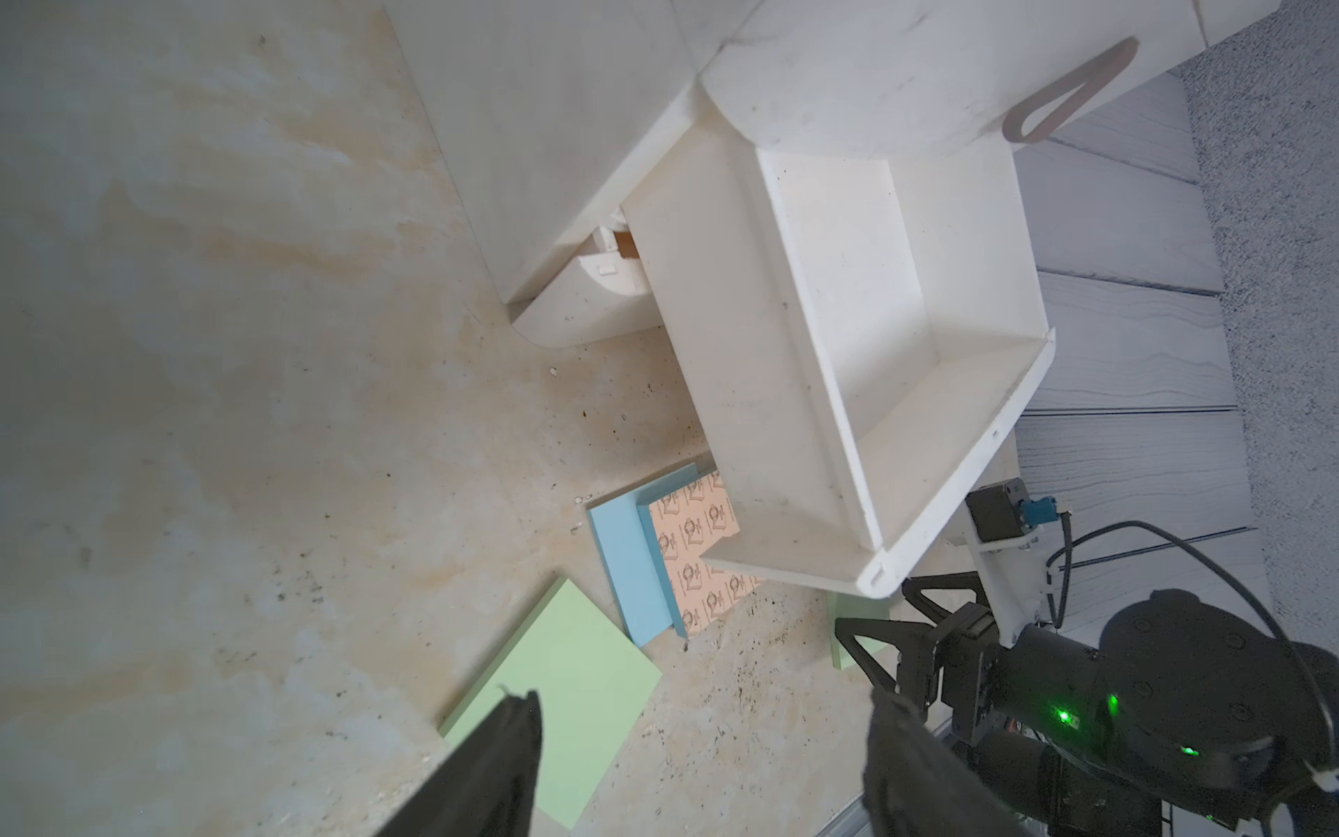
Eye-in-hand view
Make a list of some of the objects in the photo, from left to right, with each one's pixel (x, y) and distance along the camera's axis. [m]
- light green square block: [592, 683]; 0.227 m
- light blue book: [634, 564]; 0.257 m
- orange patterned book: [685, 523]; 0.268 m
- white drawer cabinet: [855, 342]; 0.277 m

